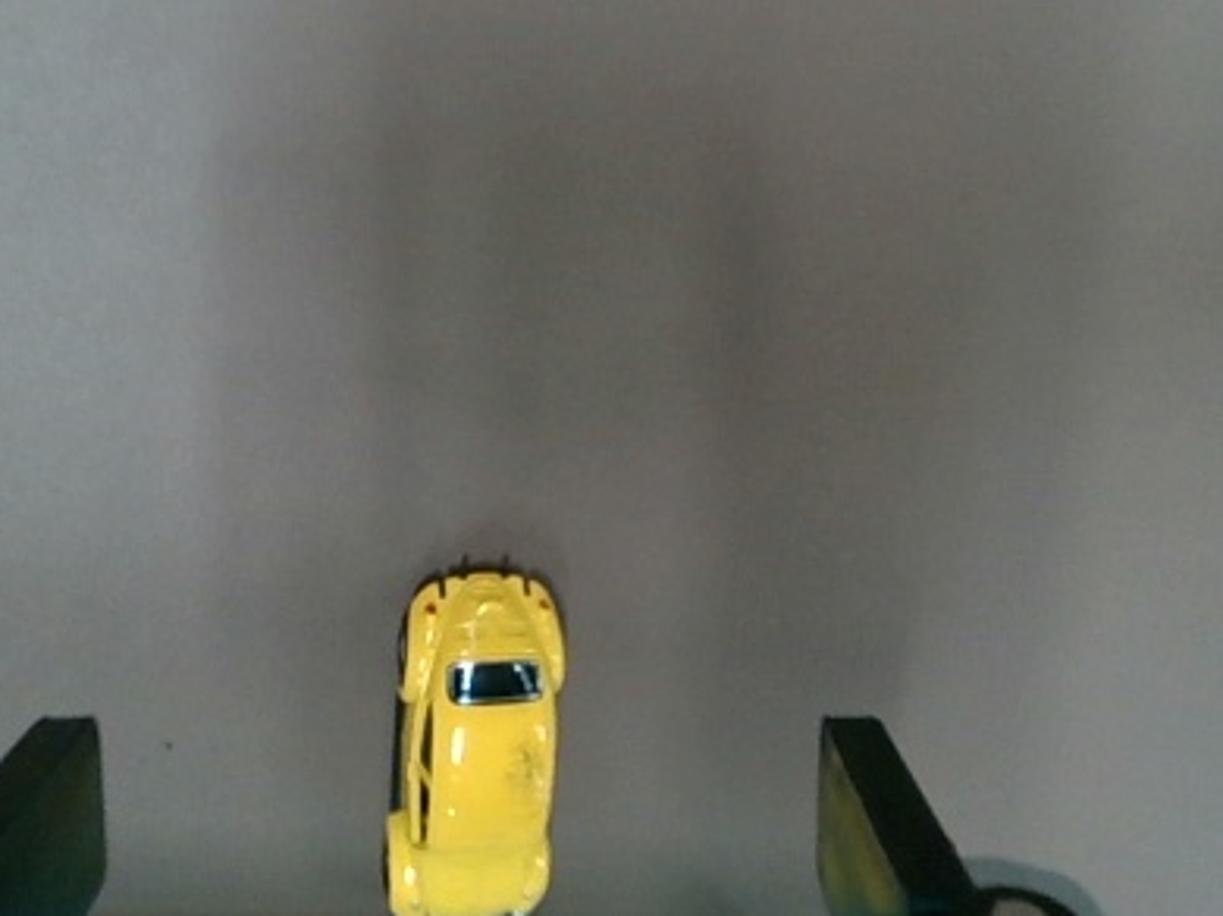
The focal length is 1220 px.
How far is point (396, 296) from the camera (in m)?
0.33
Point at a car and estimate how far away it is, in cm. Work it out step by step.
Pixel: (484, 628)
Edge pixels: (395, 742), (554, 752)
Size in the image = sqrt((554 - 395)^2 + (752 - 742)^2) = 159 px
True size ≈ 4.6 cm
Depth = focal length * true size / size in the image = 1220 * 4.6 / 159 = 35.3 cm
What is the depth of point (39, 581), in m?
0.32
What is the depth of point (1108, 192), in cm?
37.5
